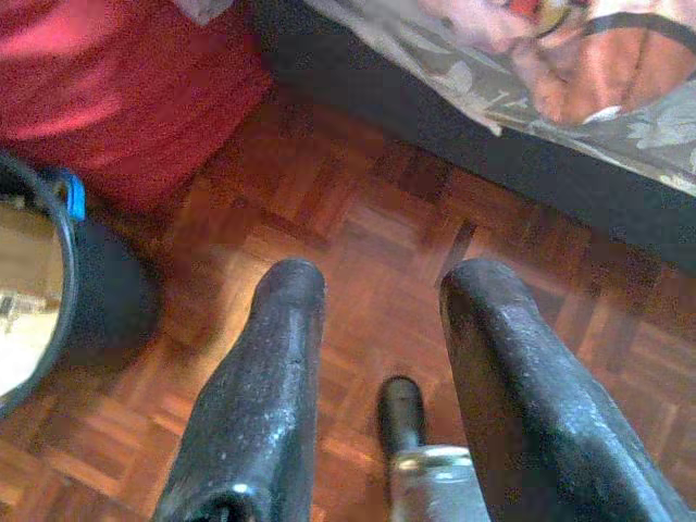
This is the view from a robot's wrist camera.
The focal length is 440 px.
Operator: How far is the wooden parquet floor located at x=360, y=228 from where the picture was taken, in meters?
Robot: Approximately 0.702 meters
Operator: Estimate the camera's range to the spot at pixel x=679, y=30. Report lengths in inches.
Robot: Approximately 12.2 inches
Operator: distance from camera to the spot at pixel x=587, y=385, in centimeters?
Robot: Approximately 6.0 centimeters
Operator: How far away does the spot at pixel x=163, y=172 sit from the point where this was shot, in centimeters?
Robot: Approximately 62.6 centimeters
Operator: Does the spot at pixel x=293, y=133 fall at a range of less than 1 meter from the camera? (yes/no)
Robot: Yes
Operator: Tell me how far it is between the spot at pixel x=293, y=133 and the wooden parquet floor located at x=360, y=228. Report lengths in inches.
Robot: Approximately 7.8 inches
